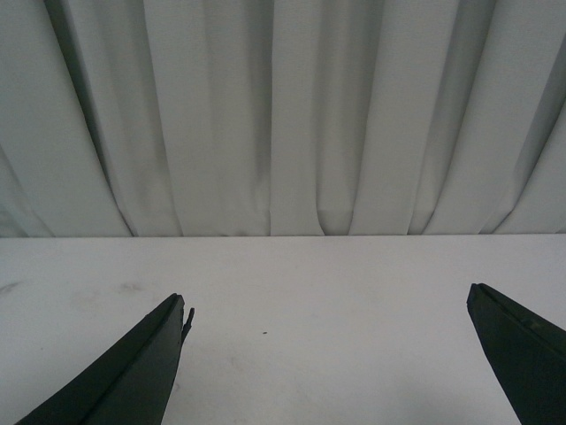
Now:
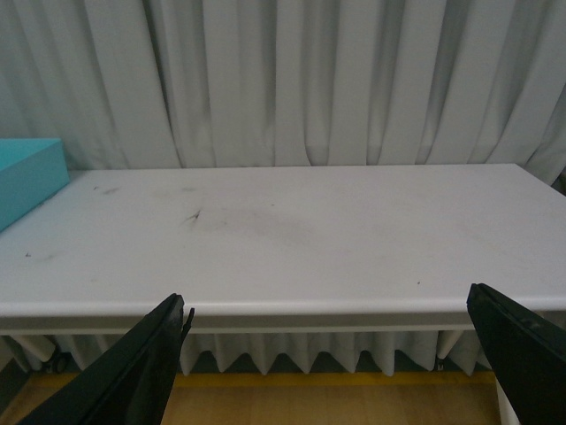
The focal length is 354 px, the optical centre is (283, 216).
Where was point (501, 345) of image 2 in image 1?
on the gripper
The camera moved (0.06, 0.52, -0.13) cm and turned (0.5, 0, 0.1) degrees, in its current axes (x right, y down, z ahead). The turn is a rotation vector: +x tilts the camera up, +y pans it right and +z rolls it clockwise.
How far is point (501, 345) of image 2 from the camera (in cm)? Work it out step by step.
In image 1: it moves with the camera, so can't triangulate
Depth ≈ 8.6 cm
